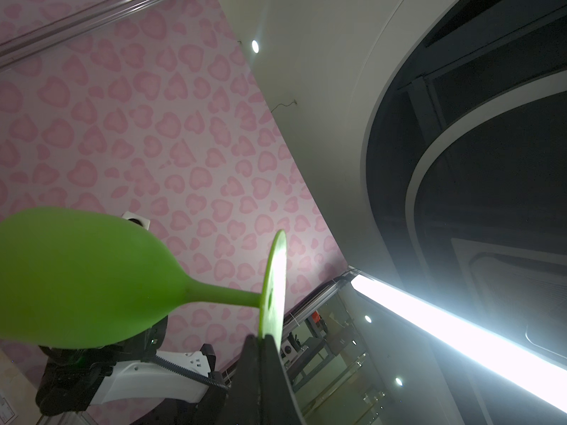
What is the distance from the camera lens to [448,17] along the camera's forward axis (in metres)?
1.353

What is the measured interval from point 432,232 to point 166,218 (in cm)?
224.9

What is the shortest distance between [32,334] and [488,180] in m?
2.533

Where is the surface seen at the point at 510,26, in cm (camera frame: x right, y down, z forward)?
(125.0, -97.2, 148.3)

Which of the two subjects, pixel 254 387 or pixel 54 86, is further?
pixel 54 86

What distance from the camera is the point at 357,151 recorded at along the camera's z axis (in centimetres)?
226.0

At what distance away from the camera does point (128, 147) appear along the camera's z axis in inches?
25.06

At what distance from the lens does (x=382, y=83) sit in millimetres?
1715

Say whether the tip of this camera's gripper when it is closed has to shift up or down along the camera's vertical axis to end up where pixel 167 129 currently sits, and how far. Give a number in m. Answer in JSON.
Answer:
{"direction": "up", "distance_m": 0.283}

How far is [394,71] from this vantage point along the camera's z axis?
1606 millimetres

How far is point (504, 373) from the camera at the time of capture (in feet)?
1.565

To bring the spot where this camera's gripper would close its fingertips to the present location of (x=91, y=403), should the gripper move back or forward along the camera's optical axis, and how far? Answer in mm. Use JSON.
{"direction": "forward", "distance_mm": 200}

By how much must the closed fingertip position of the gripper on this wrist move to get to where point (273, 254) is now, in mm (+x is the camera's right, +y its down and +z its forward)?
(6, -33, 17)

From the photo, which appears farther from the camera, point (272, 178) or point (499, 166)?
point (499, 166)

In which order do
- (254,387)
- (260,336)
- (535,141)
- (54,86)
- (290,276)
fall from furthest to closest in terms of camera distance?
(535,141), (290,276), (54,86), (260,336), (254,387)

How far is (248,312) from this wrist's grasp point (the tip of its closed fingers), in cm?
77.9

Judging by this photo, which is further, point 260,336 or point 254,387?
point 260,336

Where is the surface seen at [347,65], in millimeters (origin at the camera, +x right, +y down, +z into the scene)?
(463, -1033, 1850)

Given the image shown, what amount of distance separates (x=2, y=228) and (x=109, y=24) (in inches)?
29.54

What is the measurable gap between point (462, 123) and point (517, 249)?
85.6 cm

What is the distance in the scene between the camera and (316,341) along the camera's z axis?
29.36 inches

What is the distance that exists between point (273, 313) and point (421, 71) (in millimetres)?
2353

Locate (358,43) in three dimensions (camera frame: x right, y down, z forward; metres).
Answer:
(0.500, -1.079, 1.686)

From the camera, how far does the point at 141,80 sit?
2.086 feet

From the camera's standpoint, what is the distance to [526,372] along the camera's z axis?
46.1cm

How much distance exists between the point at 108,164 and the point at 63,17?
1.115ft

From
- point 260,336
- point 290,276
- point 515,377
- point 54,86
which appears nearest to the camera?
point 260,336
